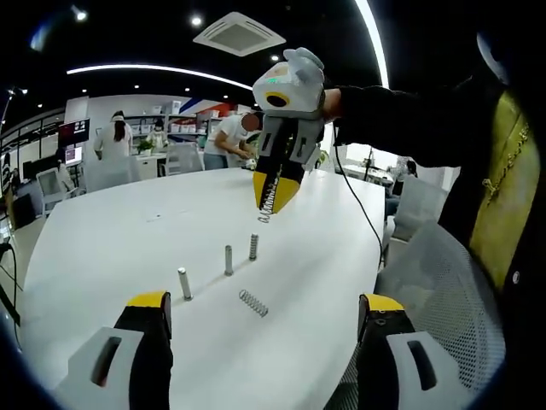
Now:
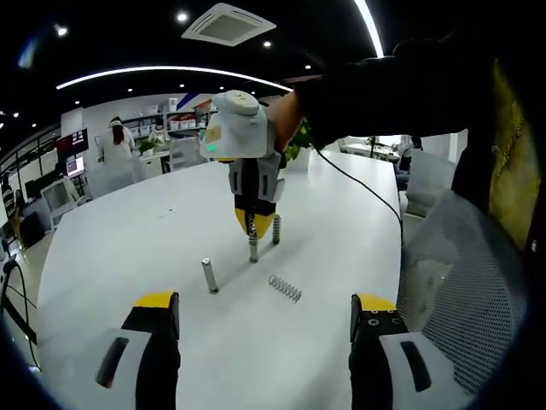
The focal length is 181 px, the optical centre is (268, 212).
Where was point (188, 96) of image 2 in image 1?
[192, 101]
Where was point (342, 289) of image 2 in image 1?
[310, 310]
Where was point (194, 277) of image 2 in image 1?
[170, 283]
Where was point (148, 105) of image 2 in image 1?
[152, 105]
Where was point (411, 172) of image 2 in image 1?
[402, 197]
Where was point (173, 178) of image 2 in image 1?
[167, 183]
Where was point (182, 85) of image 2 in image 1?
[187, 89]
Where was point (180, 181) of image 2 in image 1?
[173, 187]
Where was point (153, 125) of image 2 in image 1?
[153, 126]
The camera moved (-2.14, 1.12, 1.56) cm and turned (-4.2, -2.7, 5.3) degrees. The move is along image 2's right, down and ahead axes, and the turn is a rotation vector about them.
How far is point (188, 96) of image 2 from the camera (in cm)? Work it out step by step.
Match in image 1: (192, 101)
Lens distortion: too large to triangulate
Estimated depth ~ 434.7 cm
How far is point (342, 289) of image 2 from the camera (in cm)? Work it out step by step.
Match in image 1: (310, 310)
Lens distortion: too large to triangulate
Estimated depth ~ 23.8 cm
